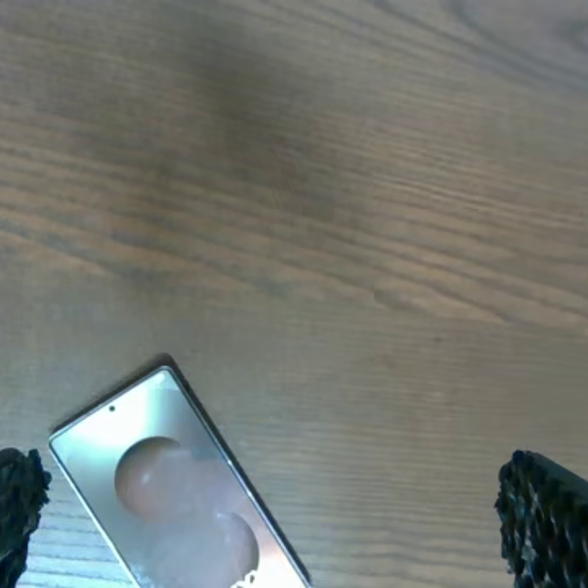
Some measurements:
Query: Tell me the along-axis distance from the gripper's tips to the phone. (in millimetres) Number only.
Result: 151
Query: Which direction and how far sideways to align the fingertips with the phone? (in millimetres)
Result: left: 68
